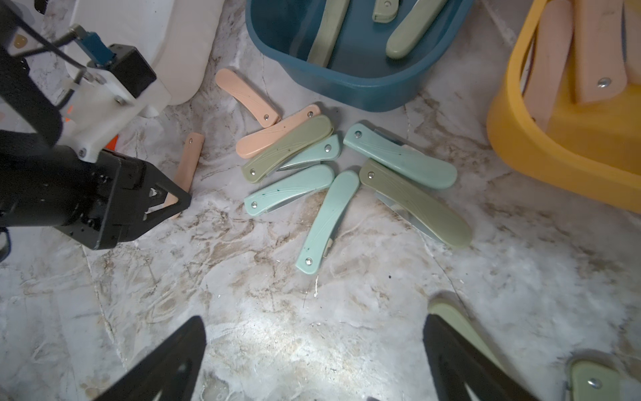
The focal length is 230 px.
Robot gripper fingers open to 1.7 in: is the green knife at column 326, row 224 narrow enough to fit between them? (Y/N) Y
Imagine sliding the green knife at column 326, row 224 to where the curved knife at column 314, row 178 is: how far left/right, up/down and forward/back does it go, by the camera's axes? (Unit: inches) 0.4 in left, 1.5 in up, 0.3 in forward
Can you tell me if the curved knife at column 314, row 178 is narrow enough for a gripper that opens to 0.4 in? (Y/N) N
